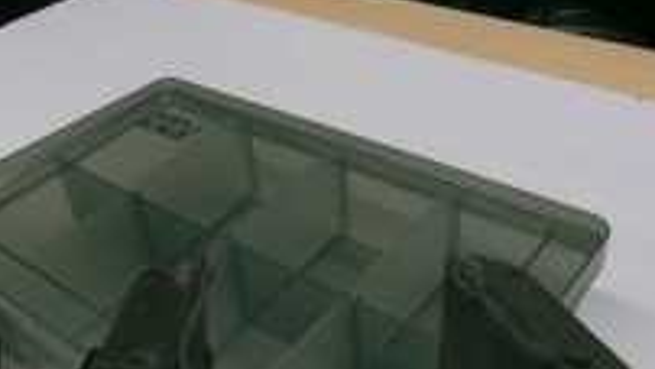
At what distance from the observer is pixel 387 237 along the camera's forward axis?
0.279 m

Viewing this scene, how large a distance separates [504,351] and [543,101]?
31.2 cm

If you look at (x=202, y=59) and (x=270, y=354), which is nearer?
(x=270, y=354)

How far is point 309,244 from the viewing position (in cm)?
27.3

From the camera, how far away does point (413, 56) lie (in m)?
0.427

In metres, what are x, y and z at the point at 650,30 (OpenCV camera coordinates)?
(0.702, -0.331, 1.661)

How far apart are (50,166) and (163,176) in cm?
5.1

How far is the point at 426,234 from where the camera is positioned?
0.781ft

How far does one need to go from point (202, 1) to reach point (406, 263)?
34.6 cm

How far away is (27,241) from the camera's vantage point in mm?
257

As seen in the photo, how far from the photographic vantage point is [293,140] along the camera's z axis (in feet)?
0.932

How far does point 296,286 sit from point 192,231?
4.5cm

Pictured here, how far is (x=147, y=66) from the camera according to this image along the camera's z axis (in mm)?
436

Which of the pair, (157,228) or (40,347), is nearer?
(40,347)

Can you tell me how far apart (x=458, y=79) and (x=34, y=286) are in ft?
0.874

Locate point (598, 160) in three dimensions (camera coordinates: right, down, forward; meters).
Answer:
(0.120, -0.010, 0.329)

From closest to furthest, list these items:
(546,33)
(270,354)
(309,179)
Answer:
1. (270,354)
2. (309,179)
3. (546,33)

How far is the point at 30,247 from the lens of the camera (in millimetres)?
224

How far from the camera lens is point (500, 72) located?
1.320ft

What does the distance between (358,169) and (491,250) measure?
0.188 ft

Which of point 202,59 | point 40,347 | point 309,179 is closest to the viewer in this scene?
point 40,347

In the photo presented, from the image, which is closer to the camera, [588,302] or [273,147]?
[588,302]

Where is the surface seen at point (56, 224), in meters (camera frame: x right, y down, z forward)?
(-0.108, 0.016, 0.272)
